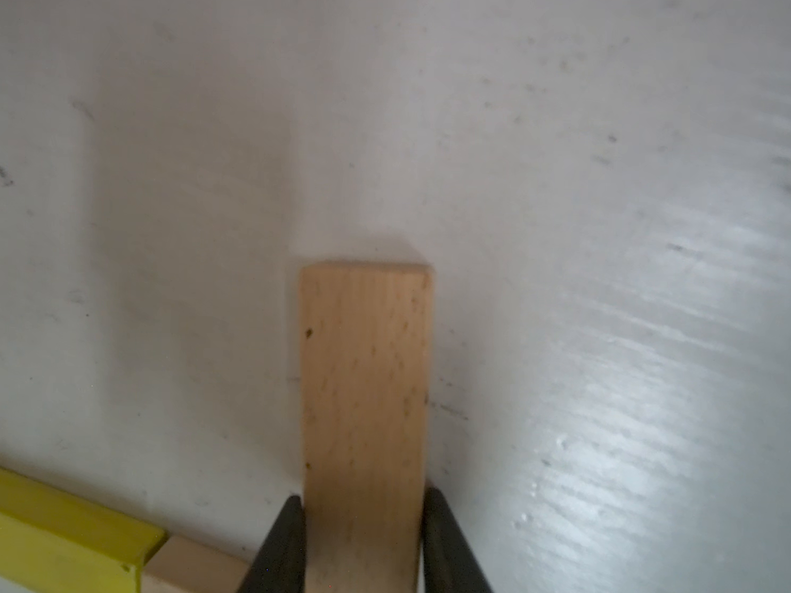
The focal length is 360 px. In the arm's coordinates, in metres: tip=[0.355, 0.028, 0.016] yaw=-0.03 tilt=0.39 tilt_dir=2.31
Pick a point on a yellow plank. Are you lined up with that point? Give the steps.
Yellow plank: at (41, 539)
Going straight down, the gripper lands at: (356, 511)
Gap right in the image ≈ -0.099 m
Gap up in the image ≈ -0.022 m
Image right, in the arm's axes = (cos(yaw), sin(yaw)) = (cos(-0.03), sin(-0.03)) = (1.000, -0.030)
Image up, in the arm's axes = (-sin(yaw), cos(yaw)) = (0.030, 1.000)
Move = gap right × image right + gap up × image up = -0.099 × (1.000, -0.030) + (-0.022) × (0.030, 1.000) = (-0.100, -0.019) m
New position = tip + move = (0.355, 0.028) + (-0.100, -0.019) = (0.255, 0.009) m
Distance to move = √((-0.100)² + (-0.019)²) = 0.102 m
Lined up (within 0.02 m)? 0.102 ≥ 0.02, so no
